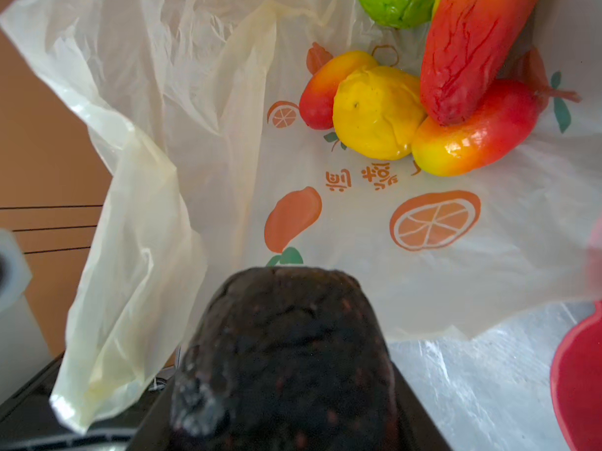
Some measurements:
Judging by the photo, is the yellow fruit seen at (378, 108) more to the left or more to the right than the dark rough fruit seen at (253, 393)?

right

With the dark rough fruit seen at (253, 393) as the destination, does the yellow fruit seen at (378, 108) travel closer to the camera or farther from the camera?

closer

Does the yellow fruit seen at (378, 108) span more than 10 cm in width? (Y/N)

N.

